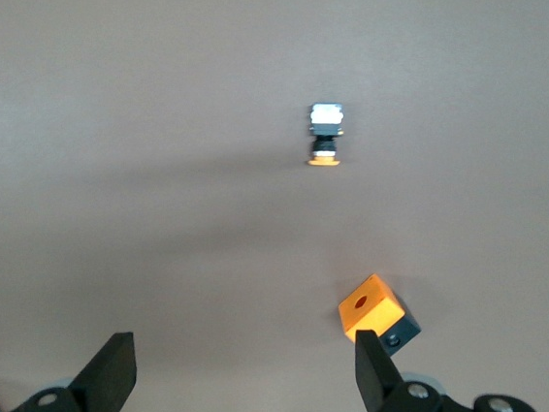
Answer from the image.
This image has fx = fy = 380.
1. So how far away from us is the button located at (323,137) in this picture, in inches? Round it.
I'd estimate 19 in.
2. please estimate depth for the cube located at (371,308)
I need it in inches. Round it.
Maybe 19 in.
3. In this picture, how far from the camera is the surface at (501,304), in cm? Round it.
54 cm from the camera.
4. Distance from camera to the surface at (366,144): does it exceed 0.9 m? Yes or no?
no
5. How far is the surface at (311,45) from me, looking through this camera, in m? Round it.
I'd estimate 0.47 m.
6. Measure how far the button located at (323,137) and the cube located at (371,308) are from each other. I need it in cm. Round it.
Around 22 cm, point to point.
